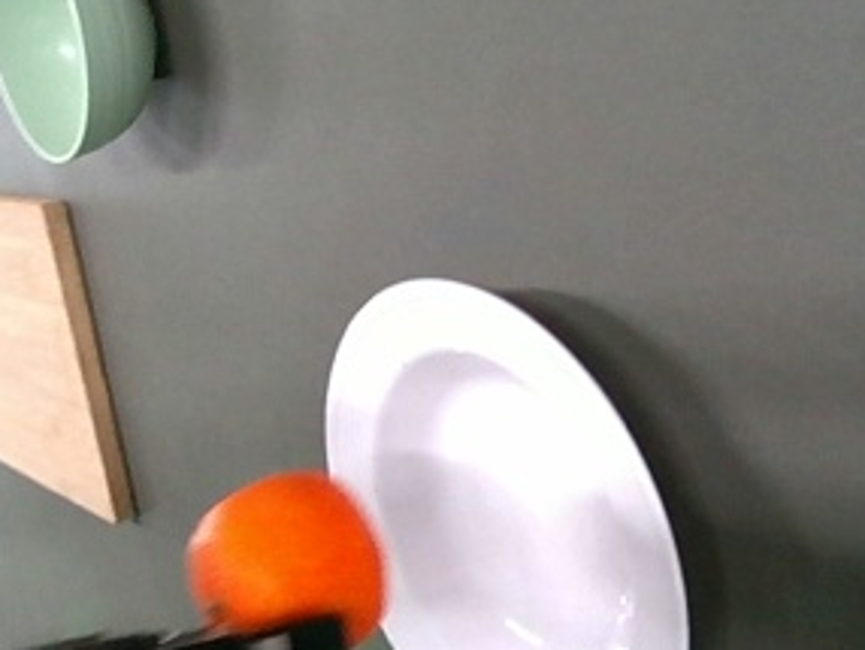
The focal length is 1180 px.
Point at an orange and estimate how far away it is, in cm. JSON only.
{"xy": [282, 551], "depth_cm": 43.0}
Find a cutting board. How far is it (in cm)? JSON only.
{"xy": [1, 252], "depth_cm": 87.3}
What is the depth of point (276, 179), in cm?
58.6
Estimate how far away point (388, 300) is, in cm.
47.7
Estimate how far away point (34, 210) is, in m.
0.80
